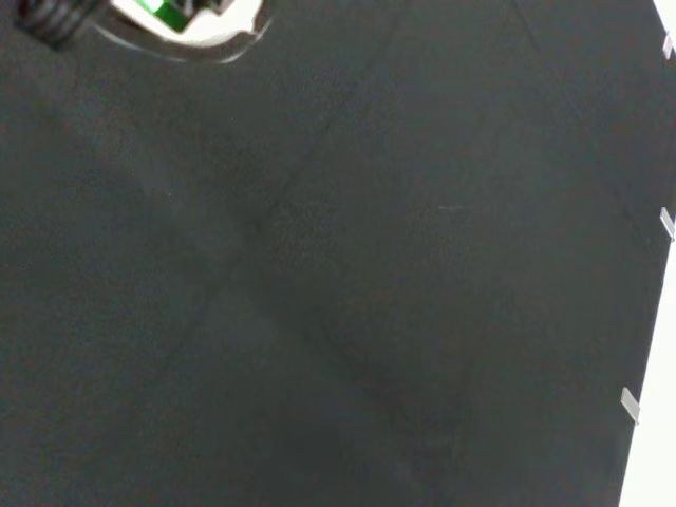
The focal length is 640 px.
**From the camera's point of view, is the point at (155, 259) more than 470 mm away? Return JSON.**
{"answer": false}

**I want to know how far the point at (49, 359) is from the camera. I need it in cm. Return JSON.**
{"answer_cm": 28.8}

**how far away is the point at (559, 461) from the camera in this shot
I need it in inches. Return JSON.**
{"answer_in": 22.5}

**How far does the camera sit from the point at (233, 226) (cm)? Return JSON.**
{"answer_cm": 36.4}

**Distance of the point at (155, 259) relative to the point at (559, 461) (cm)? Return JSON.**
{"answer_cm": 41.6}

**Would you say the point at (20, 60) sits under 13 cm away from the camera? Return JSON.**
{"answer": false}

